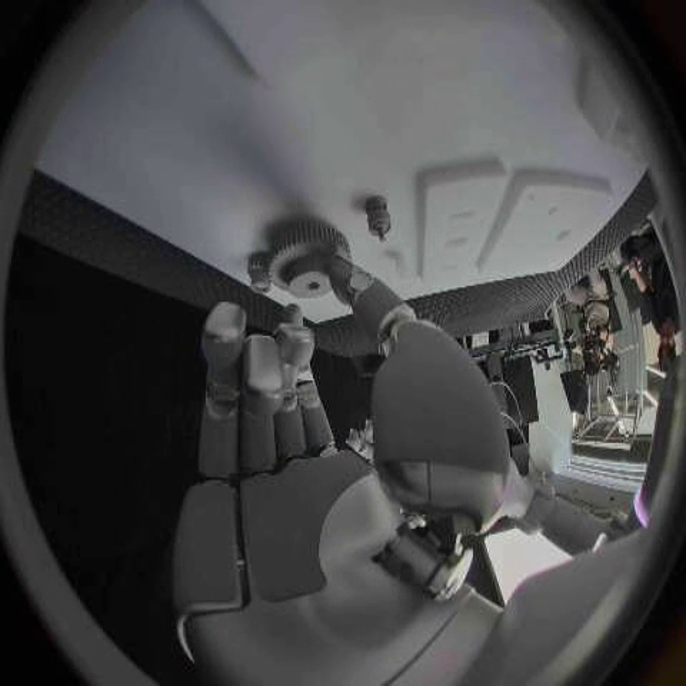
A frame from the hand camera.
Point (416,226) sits 0.12 m from the camera.
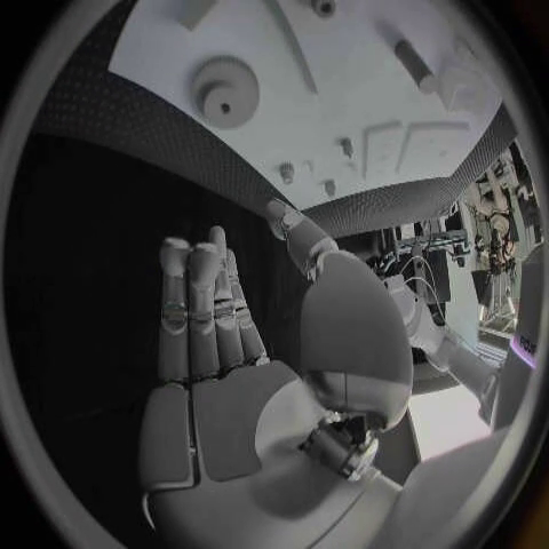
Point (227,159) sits 0.19 m from the camera.
